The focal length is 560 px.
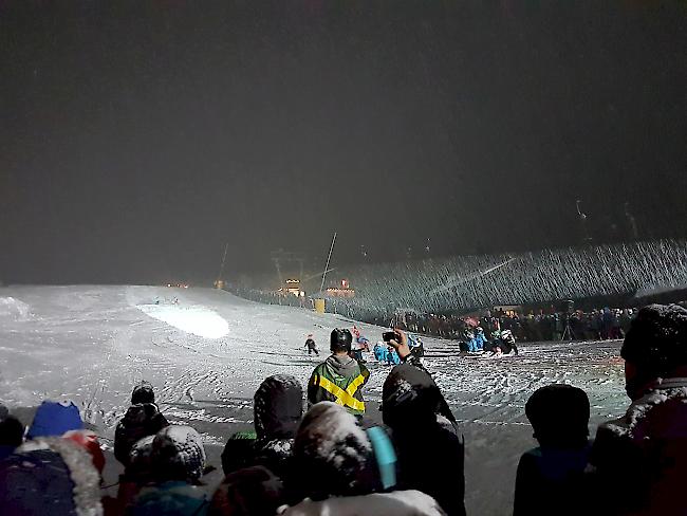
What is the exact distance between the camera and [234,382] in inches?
603

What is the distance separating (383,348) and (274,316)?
40.1 ft

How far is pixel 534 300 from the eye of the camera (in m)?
42.3

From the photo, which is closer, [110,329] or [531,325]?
[110,329]

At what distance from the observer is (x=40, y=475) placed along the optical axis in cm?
232

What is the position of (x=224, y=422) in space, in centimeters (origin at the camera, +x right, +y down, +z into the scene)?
(-207, 286, 966)

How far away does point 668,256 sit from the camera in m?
48.7

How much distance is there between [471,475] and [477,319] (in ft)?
84.3

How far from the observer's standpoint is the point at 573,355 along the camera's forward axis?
61.1ft

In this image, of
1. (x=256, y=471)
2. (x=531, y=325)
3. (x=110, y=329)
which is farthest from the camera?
(x=531, y=325)

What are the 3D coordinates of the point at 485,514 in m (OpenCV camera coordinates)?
(1.24, 2.23, 4.84)

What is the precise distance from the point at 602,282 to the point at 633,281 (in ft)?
10.2

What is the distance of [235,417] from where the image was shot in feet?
33.3

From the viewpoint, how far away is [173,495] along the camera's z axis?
94.6 inches

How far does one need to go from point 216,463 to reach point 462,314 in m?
34.2

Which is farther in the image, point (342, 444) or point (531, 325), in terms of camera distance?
point (531, 325)

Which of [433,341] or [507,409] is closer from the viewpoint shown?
[507,409]

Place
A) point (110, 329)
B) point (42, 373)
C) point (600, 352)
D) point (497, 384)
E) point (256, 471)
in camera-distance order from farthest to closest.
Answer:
point (110, 329)
point (600, 352)
point (42, 373)
point (497, 384)
point (256, 471)

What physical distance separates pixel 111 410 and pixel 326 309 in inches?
1028

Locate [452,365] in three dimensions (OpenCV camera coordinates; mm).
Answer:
(3491, 3424, 17719)

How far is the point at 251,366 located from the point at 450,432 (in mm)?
16931

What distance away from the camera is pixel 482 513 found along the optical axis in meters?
4.86

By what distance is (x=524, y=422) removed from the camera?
8195 mm
